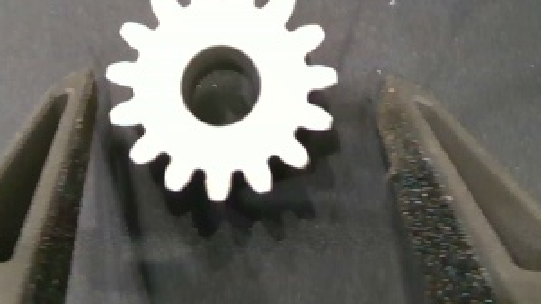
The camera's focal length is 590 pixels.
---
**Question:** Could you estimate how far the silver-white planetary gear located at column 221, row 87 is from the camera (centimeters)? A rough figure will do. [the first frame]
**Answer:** 13 cm

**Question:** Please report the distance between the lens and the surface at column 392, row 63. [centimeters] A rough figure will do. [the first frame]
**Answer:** 13 cm

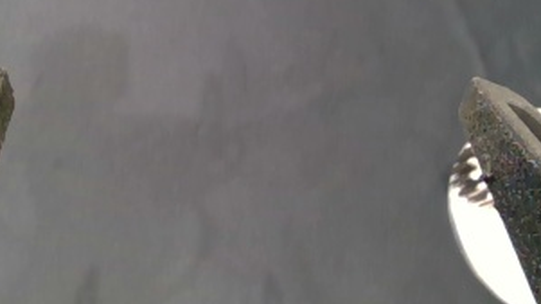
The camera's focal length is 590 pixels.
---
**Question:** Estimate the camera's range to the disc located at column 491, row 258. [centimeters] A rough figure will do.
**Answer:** 38 cm

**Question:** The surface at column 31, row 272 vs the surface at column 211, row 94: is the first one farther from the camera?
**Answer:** no

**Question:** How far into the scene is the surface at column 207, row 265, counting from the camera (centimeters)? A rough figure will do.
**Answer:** 36 cm

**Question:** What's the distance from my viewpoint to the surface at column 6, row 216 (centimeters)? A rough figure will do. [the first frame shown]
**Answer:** 8 cm

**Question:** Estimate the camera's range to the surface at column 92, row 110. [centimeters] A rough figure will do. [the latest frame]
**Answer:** 37 cm

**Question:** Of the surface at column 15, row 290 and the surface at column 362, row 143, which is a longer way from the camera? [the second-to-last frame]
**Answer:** the surface at column 362, row 143

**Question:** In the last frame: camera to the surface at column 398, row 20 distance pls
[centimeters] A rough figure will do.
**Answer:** 43 cm

